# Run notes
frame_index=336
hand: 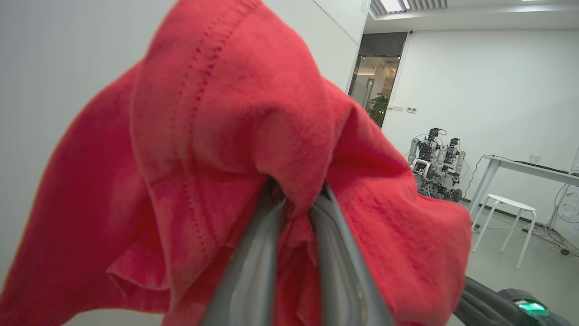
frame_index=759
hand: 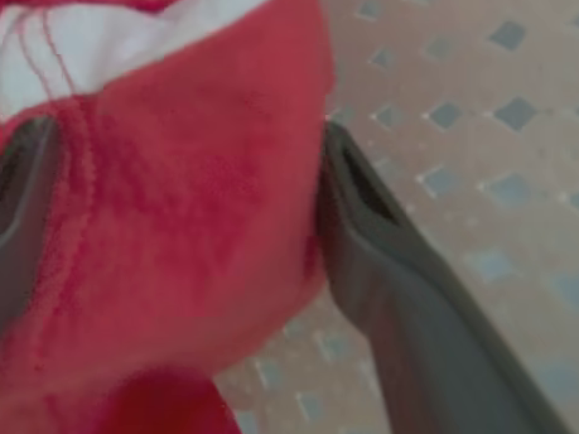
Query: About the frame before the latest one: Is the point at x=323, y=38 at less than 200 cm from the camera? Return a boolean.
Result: true
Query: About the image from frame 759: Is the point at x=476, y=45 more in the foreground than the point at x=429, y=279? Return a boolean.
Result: false
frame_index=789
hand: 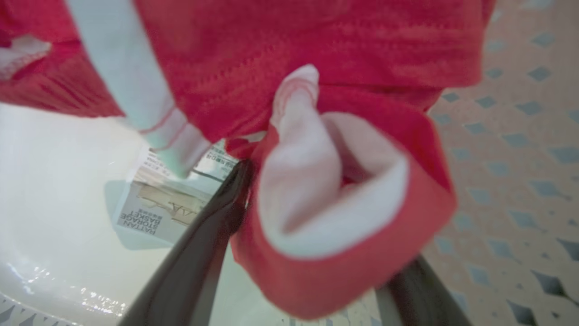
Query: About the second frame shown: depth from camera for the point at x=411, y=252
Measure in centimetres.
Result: Somewhere near 8 cm.
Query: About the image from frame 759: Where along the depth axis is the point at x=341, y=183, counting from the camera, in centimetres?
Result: Estimated at 9 cm.
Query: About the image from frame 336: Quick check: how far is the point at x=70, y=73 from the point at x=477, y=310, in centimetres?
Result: About 80 cm.
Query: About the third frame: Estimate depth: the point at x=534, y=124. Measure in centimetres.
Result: 15 cm or so.
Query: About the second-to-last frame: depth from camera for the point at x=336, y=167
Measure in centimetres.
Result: The camera is 10 cm from the point at x=336, y=167.
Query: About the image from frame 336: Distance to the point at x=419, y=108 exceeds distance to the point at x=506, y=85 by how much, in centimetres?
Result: Around 74 cm deeper.
